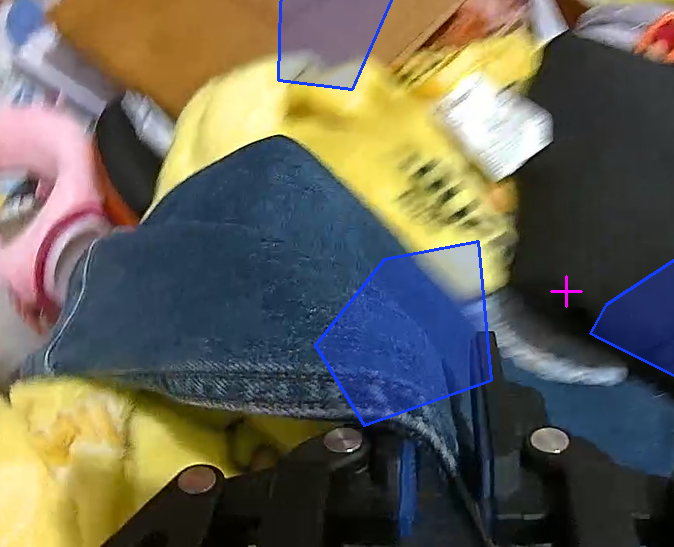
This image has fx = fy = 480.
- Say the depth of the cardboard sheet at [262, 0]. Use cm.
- 44.4 cm.
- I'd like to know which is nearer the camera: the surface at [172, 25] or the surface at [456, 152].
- The surface at [456, 152].
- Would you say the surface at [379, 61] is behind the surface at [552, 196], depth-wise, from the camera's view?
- Yes.
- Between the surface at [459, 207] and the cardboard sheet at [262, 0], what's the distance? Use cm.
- 34.5 cm.
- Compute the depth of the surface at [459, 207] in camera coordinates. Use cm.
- 26.3 cm.
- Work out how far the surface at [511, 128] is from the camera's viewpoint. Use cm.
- 28.2 cm.
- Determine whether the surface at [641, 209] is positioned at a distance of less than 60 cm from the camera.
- Yes.
